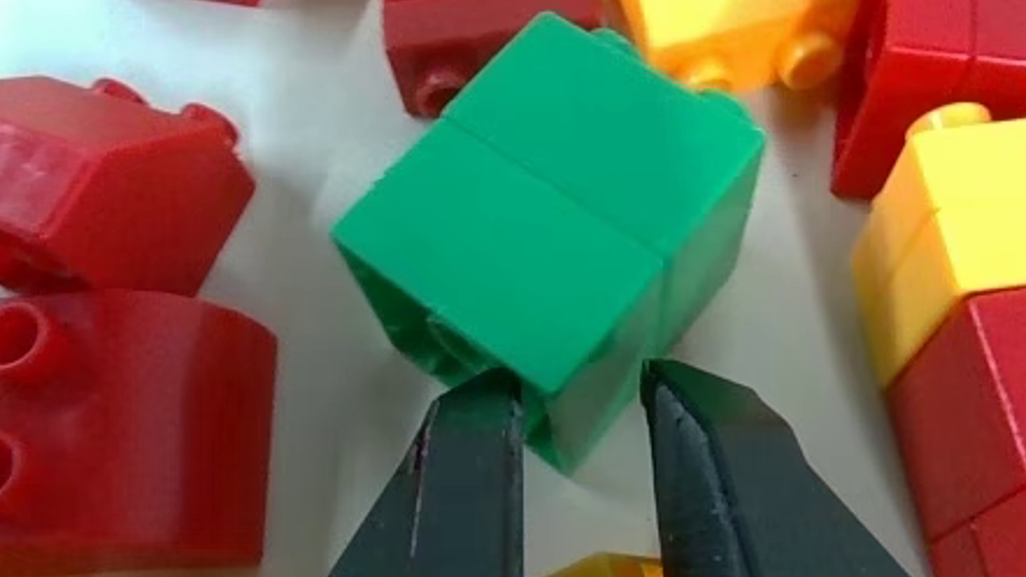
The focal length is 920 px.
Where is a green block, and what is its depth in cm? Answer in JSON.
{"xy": [547, 238], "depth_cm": 9.9}
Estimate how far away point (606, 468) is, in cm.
11.9
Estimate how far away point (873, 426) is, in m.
0.120
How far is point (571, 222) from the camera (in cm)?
10.0
